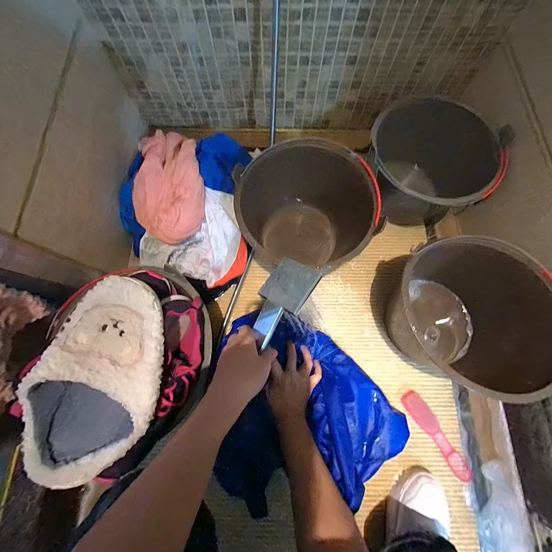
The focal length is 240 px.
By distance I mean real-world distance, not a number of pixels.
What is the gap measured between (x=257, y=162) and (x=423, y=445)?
67.7 centimetres

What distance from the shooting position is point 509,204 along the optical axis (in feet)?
1.687

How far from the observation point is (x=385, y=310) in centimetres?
58.2

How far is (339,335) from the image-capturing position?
0.583m

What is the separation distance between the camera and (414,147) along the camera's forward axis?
59.4cm

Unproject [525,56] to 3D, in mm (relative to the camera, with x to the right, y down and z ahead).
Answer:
(488, -429, 476)

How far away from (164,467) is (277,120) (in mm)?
812

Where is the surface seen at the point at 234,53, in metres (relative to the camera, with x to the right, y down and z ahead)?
(-0.096, -0.511, 0.560)

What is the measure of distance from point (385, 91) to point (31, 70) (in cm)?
74.3

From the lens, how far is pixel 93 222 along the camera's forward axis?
525mm

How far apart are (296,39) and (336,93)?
0.546ft

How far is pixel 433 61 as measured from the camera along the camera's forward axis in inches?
22.71

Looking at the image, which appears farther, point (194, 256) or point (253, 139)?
point (253, 139)

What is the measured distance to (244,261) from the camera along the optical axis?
603mm

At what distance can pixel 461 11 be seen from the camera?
0.493 metres

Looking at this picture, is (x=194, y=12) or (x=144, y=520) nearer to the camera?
(x=144, y=520)

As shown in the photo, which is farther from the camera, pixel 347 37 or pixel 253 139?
pixel 253 139

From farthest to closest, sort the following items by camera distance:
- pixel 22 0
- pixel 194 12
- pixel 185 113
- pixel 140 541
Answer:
pixel 185 113 > pixel 194 12 > pixel 22 0 > pixel 140 541

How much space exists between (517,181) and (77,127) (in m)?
0.890

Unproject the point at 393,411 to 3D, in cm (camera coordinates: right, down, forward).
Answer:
(22.9, 26.4, 48.1)

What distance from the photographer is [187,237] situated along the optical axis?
537 millimetres

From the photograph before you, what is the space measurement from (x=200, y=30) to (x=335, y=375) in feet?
2.561

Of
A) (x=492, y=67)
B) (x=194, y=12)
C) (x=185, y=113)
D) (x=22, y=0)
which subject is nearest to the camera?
(x=22, y=0)
